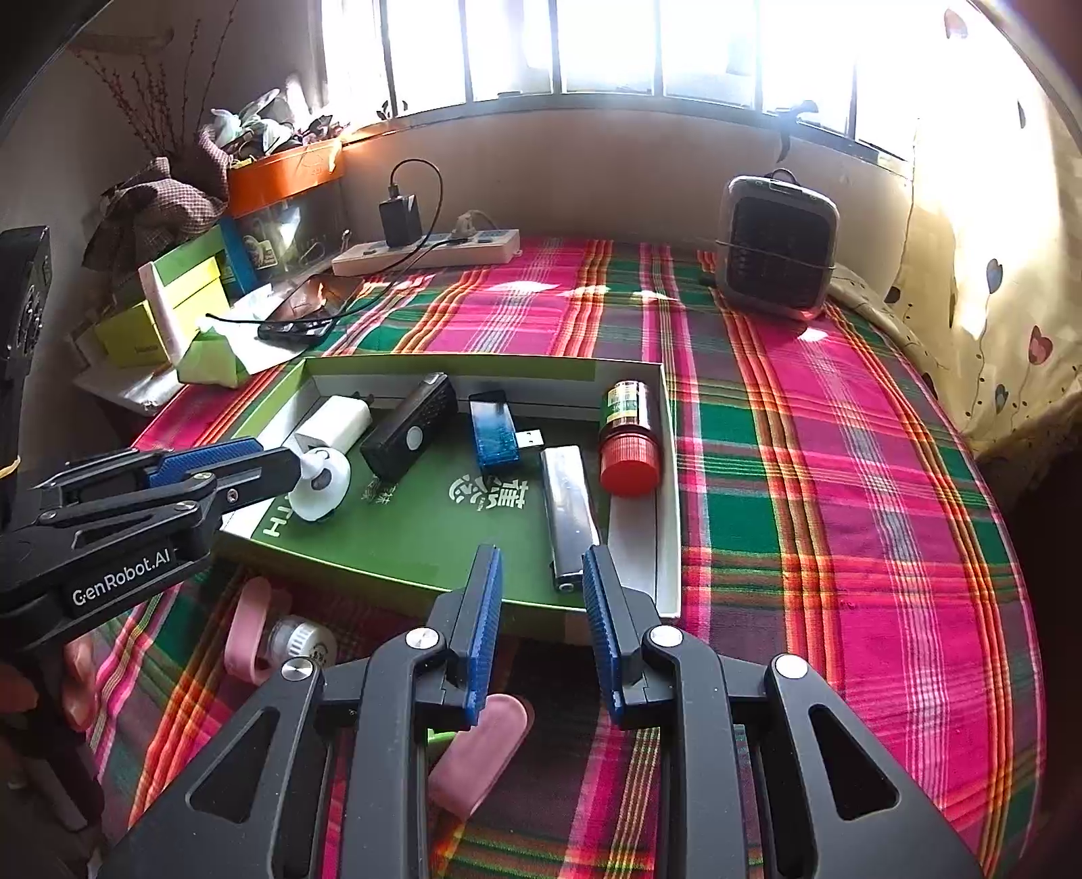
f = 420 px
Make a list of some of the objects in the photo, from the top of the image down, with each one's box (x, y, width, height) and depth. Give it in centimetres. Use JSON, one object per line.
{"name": "orange planter", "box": [228, 139, 116, 79], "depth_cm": 41.7}
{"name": "gray portable heater", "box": [715, 170, 124, 152], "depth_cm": 30.0}
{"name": "black power adapter", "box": [379, 183, 44, 66], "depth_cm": 45.8}
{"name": "white power strip", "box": [332, 229, 189, 48], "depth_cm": 44.4}
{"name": "green cardboard box", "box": [217, 354, 464, 289], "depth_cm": 18.8}
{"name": "black power adapter", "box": [360, 372, 98, 111], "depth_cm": 20.5}
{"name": "blue USB flash drive", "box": [469, 391, 50, 83], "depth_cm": 21.0}
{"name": "silver metal lighter", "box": [540, 446, 61, 146], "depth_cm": 17.6}
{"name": "pink plastic object", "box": [224, 577, 66, 109], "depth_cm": 14.3}
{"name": "pink plastic object", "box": [427, 694, 106, 127], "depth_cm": 10.4}

